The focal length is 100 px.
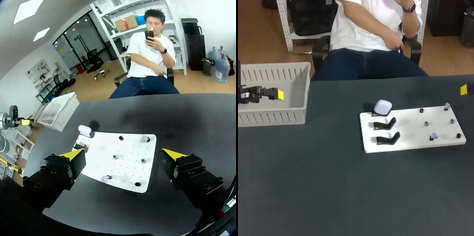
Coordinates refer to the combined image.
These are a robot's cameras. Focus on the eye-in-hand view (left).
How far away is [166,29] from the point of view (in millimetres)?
1263

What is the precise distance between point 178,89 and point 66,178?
165.3 centimetres

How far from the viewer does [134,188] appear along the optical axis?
20.2 cm

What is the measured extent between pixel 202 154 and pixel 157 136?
0.138 metres

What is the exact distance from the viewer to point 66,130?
1.618 feet

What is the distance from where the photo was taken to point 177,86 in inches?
54.18

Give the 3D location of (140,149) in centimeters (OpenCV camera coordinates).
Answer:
(5.8, 8.5, 26.4)

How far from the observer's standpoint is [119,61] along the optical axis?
3.280 meters

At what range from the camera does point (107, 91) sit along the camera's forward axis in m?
2.155

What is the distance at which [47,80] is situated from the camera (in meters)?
3.542

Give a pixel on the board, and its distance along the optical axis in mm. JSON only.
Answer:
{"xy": [128, 148], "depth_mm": 283}

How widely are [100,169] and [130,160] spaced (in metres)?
0.093

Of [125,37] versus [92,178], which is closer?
[92,178]

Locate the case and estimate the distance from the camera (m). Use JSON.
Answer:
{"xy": [85, 131], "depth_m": 0.349}

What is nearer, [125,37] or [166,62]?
[166,62]

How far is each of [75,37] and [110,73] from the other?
2597 mm

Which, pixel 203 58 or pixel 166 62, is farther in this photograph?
pixel 203 58

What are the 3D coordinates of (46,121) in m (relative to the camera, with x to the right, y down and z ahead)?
(-0.564, 0.029, 0.678)

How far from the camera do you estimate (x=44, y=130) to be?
0.629m
